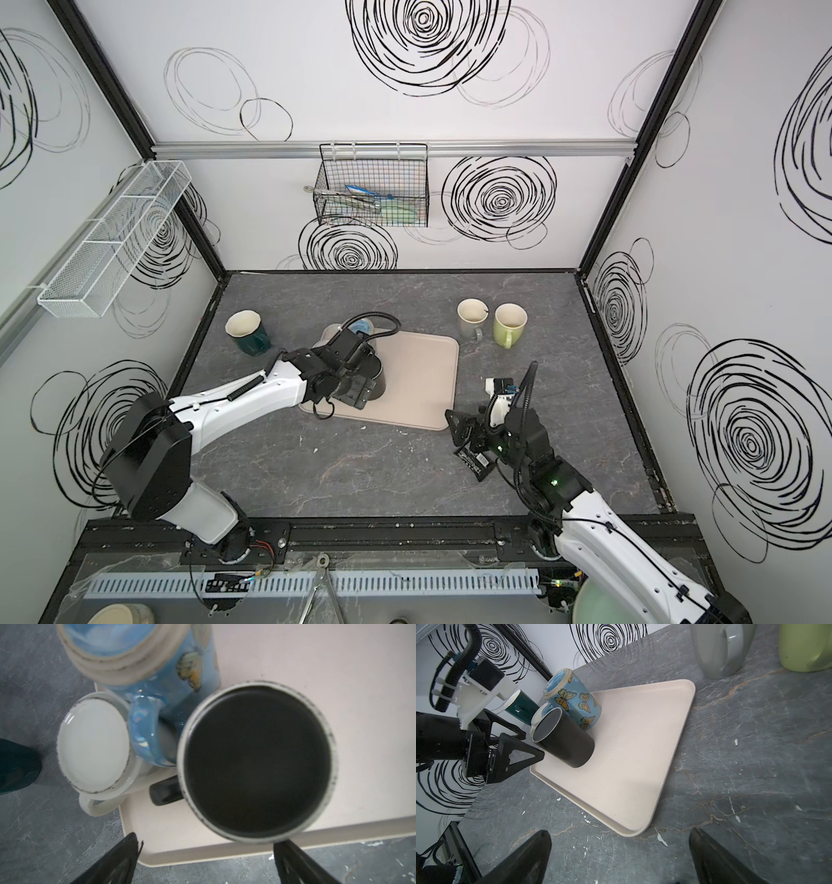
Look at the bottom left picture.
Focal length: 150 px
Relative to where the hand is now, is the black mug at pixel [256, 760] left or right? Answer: right
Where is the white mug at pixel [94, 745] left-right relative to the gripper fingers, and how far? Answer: left: 8.6 centimeters
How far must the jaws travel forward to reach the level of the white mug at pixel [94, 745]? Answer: 4.4 centimeters
